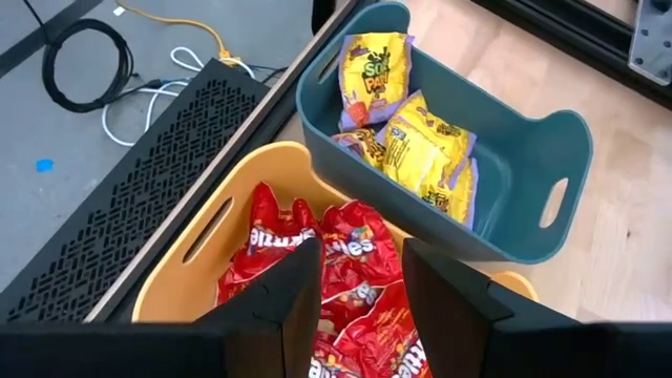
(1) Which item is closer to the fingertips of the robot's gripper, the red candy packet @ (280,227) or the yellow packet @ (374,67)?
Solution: The red candy packet.
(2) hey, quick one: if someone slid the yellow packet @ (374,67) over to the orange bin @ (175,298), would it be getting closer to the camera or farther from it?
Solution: Closer.
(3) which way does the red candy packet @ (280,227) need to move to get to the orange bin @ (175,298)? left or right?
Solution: Left.
